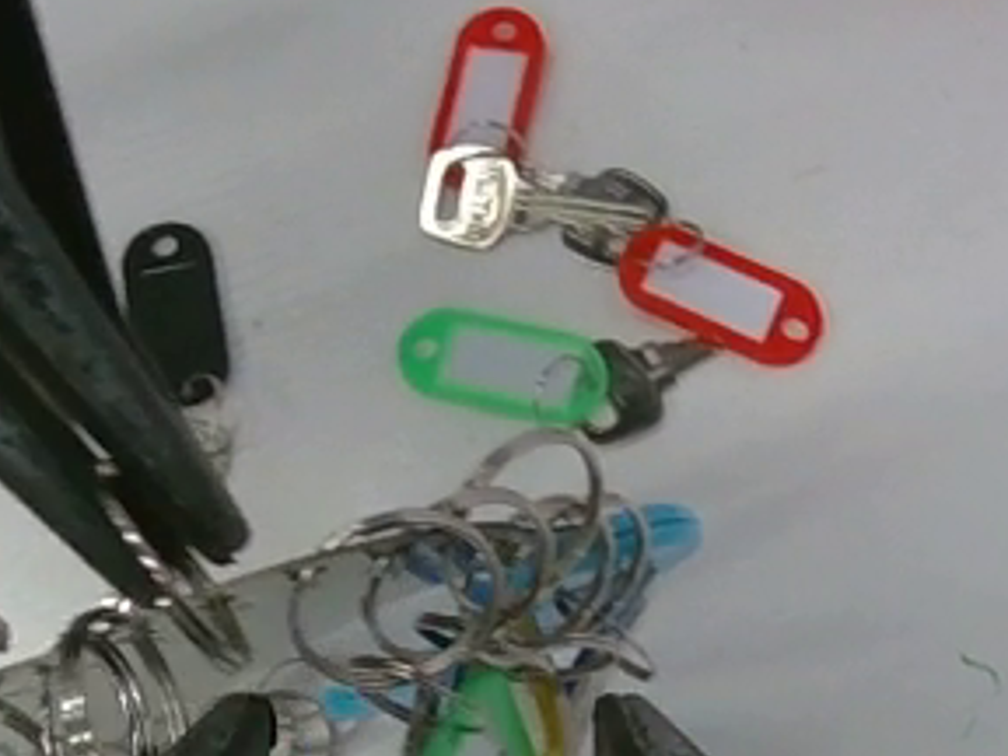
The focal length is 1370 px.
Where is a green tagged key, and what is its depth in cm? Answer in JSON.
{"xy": [470, 358], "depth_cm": 31.1}
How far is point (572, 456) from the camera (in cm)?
30.5
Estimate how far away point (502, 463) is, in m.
0.303
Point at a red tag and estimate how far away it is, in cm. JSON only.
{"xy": [680, 278], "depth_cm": 31.1}
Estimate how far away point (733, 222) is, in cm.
31.8
